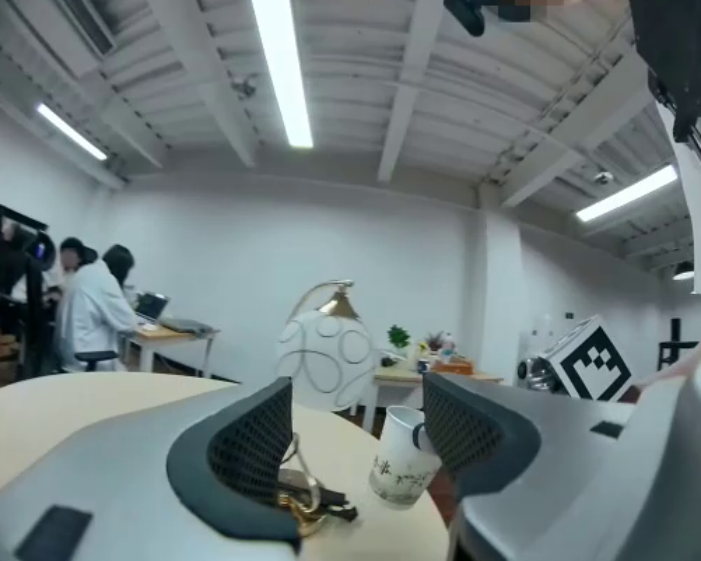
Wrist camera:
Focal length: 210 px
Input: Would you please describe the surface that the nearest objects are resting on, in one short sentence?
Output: They are on a pale, cream-coloured tabletop with a curved edge.
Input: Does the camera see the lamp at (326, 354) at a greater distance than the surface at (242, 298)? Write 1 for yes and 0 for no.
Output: 0
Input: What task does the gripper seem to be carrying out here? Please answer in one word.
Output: Grasping
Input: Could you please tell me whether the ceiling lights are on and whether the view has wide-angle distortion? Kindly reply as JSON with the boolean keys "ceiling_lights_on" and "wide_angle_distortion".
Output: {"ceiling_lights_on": true, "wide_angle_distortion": true}
